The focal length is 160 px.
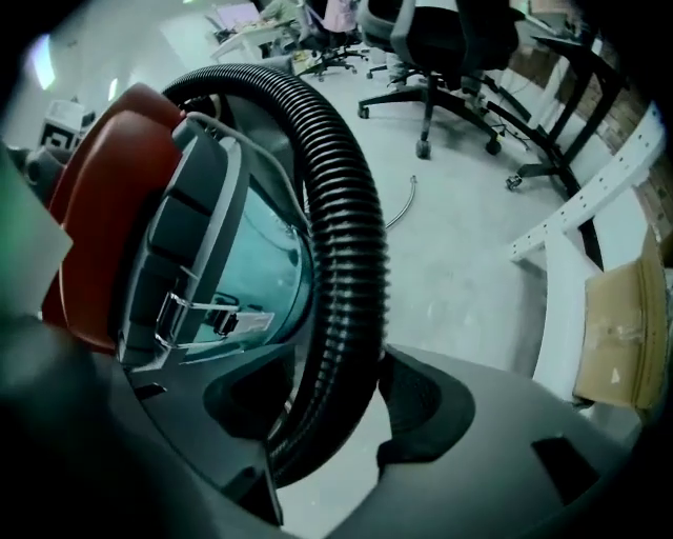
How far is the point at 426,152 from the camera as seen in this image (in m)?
0.454

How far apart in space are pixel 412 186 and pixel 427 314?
0.388m

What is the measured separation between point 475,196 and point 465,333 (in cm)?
43.9

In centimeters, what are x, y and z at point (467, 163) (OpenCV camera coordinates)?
(52.3, -40.4, 44.4)

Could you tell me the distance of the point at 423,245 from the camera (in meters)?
0.394

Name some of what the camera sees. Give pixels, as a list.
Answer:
- clear teal-tinted canister [241,262]

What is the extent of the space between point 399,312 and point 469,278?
21.5cm

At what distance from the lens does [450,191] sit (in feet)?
1.391

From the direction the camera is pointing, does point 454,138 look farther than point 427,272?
Yes

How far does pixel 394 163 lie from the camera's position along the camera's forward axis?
49.5 centimetres

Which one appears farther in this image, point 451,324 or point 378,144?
point 378,144

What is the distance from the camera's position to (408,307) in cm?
35.8

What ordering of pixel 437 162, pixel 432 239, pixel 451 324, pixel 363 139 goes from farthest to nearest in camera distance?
pixel 363 139, pixel 437 162, pixel 432 239, pixel 451 324

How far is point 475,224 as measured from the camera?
0.378 metres

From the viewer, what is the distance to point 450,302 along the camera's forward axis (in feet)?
1.113

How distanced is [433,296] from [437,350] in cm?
13.1

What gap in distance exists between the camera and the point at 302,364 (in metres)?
0.346

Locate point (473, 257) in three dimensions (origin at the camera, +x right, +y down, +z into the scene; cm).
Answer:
(38.8, -2.8, 35.5)
